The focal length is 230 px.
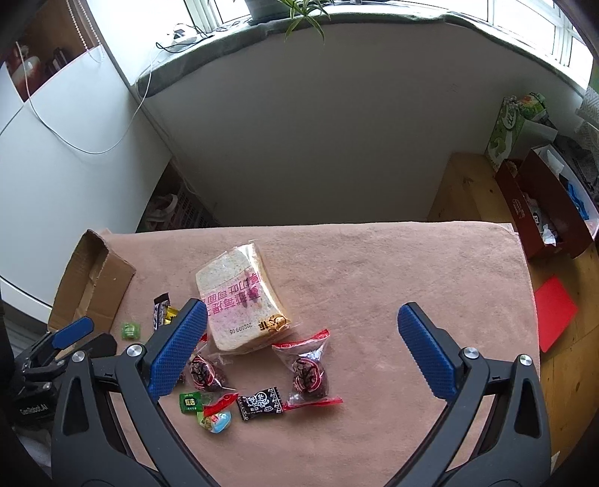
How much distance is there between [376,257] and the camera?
260 millimetres

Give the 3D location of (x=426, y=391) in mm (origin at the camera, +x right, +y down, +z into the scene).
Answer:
(133, 160, 178)

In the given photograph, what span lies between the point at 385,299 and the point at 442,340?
17.0 cm

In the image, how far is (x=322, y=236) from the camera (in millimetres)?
288

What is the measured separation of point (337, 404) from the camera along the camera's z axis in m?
0.193

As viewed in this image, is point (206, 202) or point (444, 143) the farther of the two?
point (206, 202)

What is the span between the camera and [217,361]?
9.10 inches

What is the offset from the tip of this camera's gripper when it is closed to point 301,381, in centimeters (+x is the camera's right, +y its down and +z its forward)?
(-0.1, 9.4, 5.5)

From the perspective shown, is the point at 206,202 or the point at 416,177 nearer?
the point at 416,177

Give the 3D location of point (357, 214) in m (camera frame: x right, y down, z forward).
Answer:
(0.256, -0.113, 1.017)

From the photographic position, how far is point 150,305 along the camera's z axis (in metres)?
0.282

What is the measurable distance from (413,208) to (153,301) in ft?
3.319

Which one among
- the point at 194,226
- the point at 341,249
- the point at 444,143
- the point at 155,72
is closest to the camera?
the point at 341,249

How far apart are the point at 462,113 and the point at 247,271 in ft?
2.423

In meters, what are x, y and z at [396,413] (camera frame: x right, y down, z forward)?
(0.098, 0.178, 0.172)

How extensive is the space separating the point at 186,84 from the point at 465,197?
91.1 centimetres

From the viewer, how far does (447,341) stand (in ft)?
0.234

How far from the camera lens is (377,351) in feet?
0.699

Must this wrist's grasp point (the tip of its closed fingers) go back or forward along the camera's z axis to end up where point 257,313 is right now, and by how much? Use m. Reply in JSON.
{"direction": "forward", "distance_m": 0.091}

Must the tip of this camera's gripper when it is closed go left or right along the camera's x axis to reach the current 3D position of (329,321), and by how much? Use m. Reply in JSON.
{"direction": "right", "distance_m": 0.030}

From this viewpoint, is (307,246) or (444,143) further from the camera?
(444,143)

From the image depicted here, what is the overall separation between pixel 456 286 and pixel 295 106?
22.82 inches

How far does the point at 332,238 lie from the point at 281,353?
147 mm

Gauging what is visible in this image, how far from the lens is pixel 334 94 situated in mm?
522

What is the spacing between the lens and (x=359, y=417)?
0.593ft

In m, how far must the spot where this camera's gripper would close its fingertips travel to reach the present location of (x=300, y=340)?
0.129

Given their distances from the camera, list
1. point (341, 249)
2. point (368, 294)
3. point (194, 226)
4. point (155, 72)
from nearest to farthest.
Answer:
point (368, 294)
point (341, 249)
point (155, 72)
point (194, 226)
